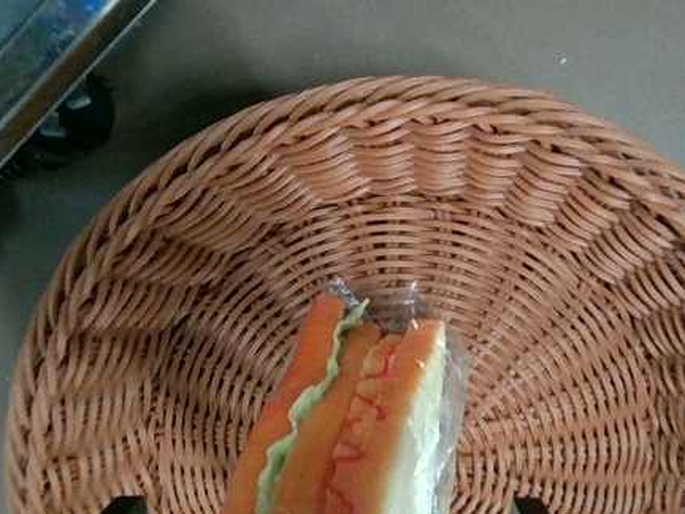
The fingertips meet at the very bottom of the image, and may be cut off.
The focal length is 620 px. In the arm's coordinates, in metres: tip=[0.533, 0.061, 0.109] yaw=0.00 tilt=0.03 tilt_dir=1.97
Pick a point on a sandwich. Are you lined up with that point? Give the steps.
Sandwich: pixel (341, 479)
Where the gripper would land: (334, 510)
Offset right in the picture ≈ 0.002 m
Offset up in the picture ≈ 0.008 m
Picture right, in the arm's axes = (cos(yaw), sin(yaw)) = (cos(0.00), sin(0.00)) = (1.000, 0.000)
Picture up, in the arm's axes = (-sin(yaw), cos(yaw)) = (0.000, 1.000)
Move = offset right × picture right + offset up × picture up = 0.002 × (1.000, 0.000) + 0.008 × (0.000, 1.000) = (0.002, 0.008) m
Goal = tip + move = (0.533, 0.061) + (0.002, 0.008) = (0.535, 0.069) m
Length of the move = √(0.002² + 0.008²) = 0.008 m
Lined up (within 0.02 m)? 0.008 < 0.02, so yes
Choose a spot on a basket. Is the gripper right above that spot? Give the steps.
Basket: pixel (630, 337)
Where the gripper would land: (334, 510)
Offset right in the picture ≈ 0.115 m
Offset up in the picture ≈ 0.028 m
Picture right, in the arm's axes = (cos(yaw), sin(yaw)) = (cos(0.00), sin(0.00)) = (1.000, 0.000)
Picture up, in the arm's axes = (-sin(yaw), cos(yaw)) = (0.000, 1.000)
Move = offset right × picture right + offset up × picture up = 0.115 × (1.000, 0.000) + 0.028 × (0.000, 1.000) = (0.115, 0.028) m
Goal = tip + move = (0.533, 0.061) + (0.115, 0.028) = (0.648, 0.089) m
Length of the move = √(0.115² + 0.028²) = 0.118 m
Lined up (within 0.02 m)? 0.118 ≥ 0.02, so no
